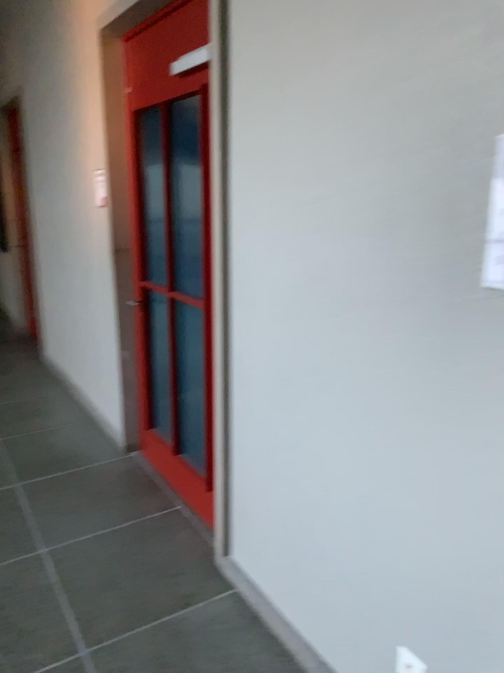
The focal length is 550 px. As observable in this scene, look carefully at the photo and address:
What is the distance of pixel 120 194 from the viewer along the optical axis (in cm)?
328

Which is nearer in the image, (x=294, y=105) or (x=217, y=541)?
(x=294, y=105)

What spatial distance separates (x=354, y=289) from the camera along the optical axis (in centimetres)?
155

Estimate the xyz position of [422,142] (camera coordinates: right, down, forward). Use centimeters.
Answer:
(40, -43, 128)

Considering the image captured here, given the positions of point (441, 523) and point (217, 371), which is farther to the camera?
point (217, 371)

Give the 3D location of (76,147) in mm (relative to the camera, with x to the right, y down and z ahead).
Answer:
(-1264, -1314, 4004)

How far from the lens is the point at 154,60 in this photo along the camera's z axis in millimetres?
2730

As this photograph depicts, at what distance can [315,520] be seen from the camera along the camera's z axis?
1.87 meters

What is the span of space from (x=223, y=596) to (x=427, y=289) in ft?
5.15

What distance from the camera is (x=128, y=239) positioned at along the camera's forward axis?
131 inches

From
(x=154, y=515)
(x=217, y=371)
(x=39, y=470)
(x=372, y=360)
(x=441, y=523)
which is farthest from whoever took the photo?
(x=39, y=470)

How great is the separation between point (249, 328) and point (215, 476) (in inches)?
27.6

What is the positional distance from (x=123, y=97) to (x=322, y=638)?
2.83 meters

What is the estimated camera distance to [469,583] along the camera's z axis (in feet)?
4.31

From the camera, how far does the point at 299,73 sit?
1.63 metres

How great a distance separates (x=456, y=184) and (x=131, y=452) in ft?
9.11

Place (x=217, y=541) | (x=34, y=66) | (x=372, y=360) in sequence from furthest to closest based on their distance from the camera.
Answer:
(x=34, y=66) → (x=217, y=541) → (x=372, y=360)

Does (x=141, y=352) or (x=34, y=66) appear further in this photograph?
(x=34, y=66)

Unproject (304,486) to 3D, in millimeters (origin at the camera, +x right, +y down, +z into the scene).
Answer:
(184, 538, 1897)

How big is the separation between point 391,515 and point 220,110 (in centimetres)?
147

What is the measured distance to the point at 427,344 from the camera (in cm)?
134

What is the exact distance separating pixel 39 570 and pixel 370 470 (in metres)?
1.61

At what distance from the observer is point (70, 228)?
14.3 ft
